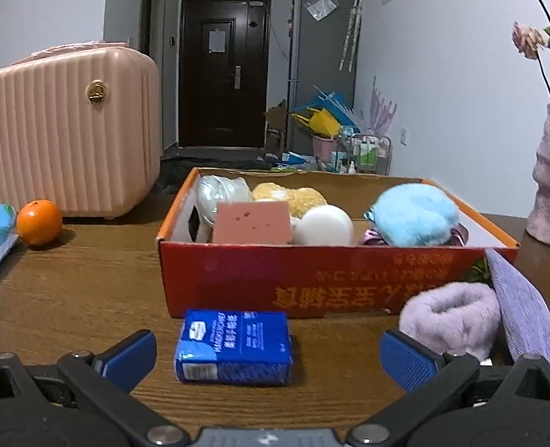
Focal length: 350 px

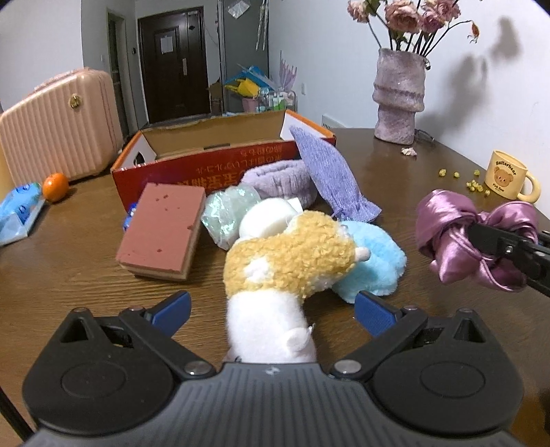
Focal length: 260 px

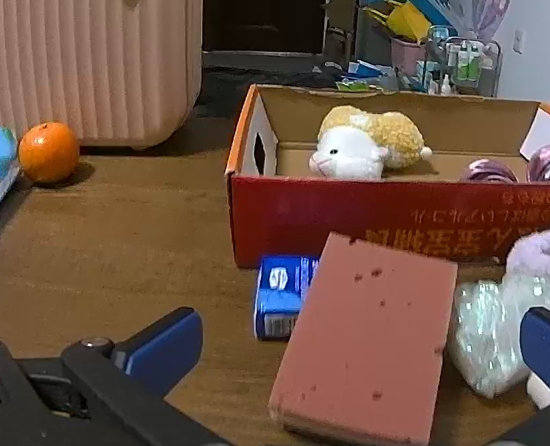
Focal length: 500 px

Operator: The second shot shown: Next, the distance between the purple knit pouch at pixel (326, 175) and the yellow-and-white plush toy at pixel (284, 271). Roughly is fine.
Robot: 15 cm
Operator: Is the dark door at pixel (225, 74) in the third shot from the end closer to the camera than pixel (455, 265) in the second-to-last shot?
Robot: no
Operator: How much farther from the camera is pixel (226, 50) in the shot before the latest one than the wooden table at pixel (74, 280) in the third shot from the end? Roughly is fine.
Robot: 202 cm
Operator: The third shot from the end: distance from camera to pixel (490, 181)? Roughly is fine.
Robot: 100 cm
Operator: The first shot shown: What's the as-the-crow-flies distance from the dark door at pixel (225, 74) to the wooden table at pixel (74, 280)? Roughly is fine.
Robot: 454 cm
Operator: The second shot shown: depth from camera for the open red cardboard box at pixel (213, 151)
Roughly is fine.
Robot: 32 cm
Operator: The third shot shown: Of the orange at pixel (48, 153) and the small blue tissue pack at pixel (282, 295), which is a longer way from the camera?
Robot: the orange
